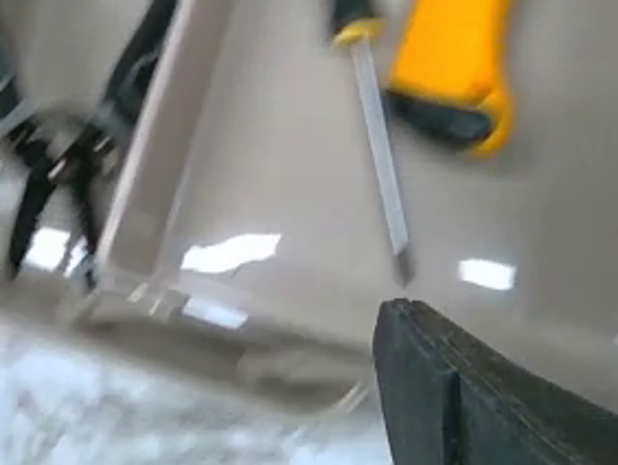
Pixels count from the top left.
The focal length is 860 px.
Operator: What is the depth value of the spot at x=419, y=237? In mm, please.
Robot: 260 millimeters
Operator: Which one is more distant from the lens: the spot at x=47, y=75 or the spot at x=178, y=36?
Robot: the spot at x=47, y=75
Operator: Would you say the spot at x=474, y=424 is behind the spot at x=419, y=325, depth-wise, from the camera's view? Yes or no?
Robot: no
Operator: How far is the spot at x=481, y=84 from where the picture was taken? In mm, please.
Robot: 242 millimeters
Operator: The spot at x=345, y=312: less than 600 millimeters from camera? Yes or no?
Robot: yes
